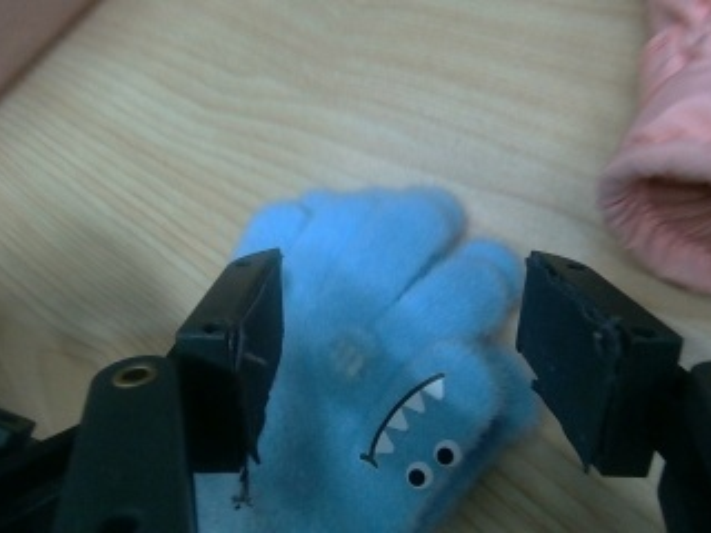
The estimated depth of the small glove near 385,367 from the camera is 11.9 cm.
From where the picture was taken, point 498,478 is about 11.2 cm away.
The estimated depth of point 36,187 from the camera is 20.4 cm.
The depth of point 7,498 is 6.0 cm.
